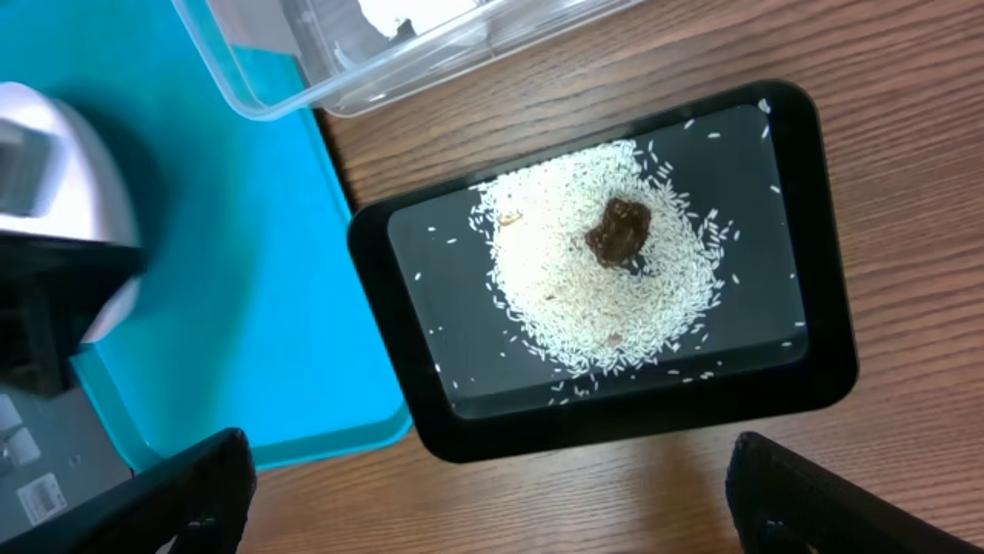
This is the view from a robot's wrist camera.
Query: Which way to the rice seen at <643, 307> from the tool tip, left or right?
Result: Looks like right.
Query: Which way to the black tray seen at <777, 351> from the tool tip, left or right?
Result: Looks like right.
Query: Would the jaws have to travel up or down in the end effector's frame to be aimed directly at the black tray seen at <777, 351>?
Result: It's down.
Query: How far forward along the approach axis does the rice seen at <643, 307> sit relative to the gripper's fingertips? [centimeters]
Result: About 21.6cm.
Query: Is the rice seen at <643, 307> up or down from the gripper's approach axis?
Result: Shift down.
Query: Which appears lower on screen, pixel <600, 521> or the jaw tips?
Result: In the image, pixel <600, 521> appears lower than the jaw tips.
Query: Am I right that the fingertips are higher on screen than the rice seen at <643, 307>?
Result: No.
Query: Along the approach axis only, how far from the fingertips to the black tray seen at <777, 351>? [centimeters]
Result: Roughly 19.8cm.
